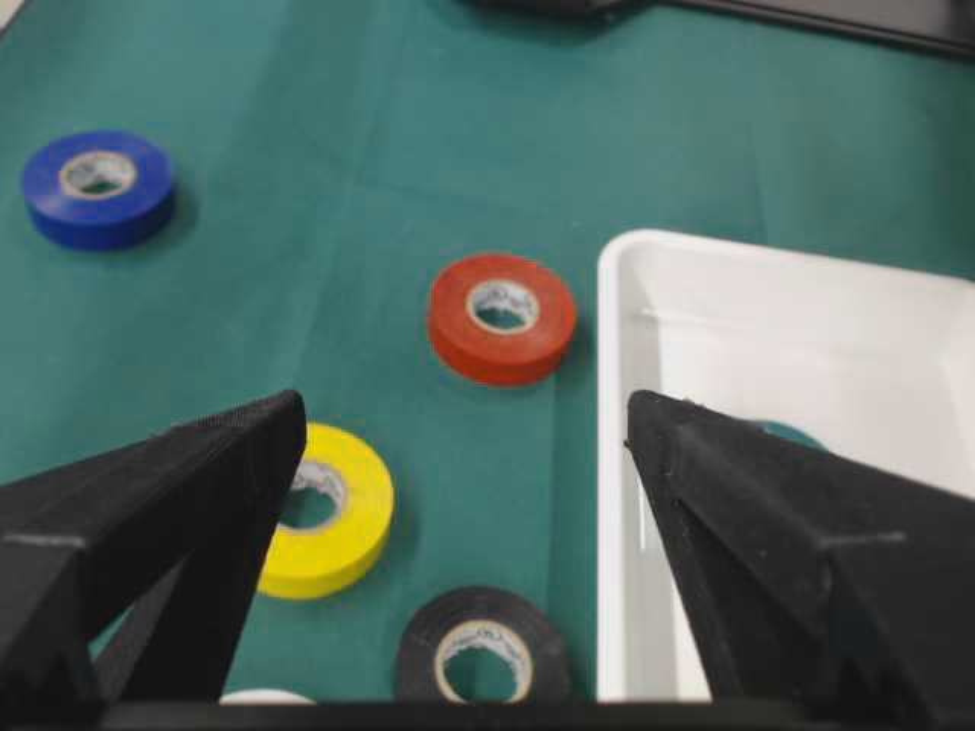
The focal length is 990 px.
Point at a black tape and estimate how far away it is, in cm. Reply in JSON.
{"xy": [459, 609], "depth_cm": 38.2}
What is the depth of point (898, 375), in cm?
51.6
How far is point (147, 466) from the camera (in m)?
0.111
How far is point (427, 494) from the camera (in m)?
0.429
